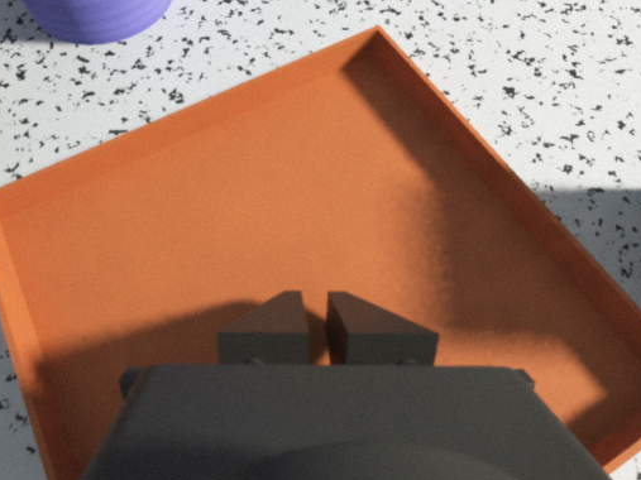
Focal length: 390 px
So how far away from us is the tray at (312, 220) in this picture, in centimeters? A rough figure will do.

15 cm

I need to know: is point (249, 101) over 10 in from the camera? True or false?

false

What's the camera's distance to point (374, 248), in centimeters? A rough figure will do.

15 cm

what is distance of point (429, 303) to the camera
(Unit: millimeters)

143 mm

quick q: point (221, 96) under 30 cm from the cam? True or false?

true

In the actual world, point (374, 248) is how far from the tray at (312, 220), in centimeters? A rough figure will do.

3 cm

